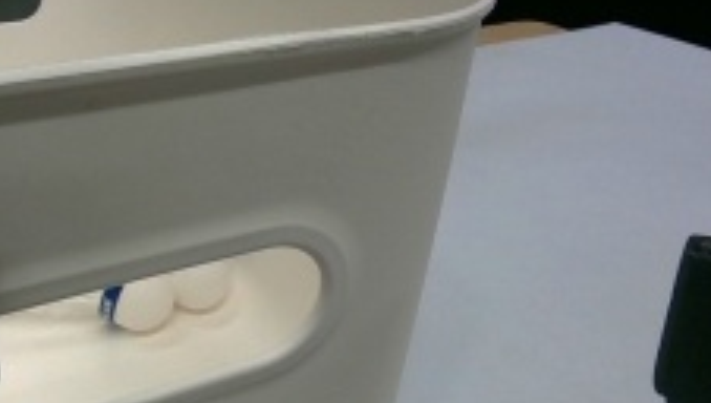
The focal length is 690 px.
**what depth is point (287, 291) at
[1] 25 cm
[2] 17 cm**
[1]

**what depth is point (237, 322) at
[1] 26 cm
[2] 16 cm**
[1]

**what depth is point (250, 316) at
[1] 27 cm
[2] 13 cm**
[1]

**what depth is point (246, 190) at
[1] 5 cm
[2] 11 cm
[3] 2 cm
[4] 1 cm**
[2]

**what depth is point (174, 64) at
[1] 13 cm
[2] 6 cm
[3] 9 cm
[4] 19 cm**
[3]

